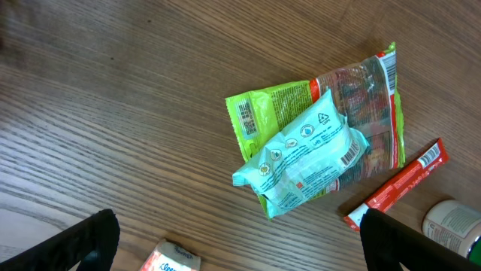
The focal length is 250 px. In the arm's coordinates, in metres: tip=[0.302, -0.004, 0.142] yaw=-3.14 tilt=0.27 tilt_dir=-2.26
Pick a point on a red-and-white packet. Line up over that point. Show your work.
Red-and-white packet: pixel (434, 157)
Spot straight below the gripper: (213, 131)
Error right in the picture ≈ 0.267 m
Error up in the picture ≈ -0.040 m
Picture right, in the arm's axes = (cos(yaw), sin(yaw)) = (cos(-3.14), sin(-3.14)) = (-1.000, -0.002)
Picture up, in the arm's axes = (-sin(yaw), cos(yaw)) = (0.002, -1.000)
Move = error right × picture right + error up × picture up = 0.267 × (-1.000, -0.002) + (-0.040) × (0.002, -1.000) = (-0.267, 0.039) m
Goal = tip + move = (0.302, -0.004) + (-0.267, 0.039) = (0.035, 0.035) m
Distance to move = √((-0.267)² + 0.039²) = 0.270 m
Lined up before the move (within 0.02 m)? 0.270 ≥ 0.02, so no
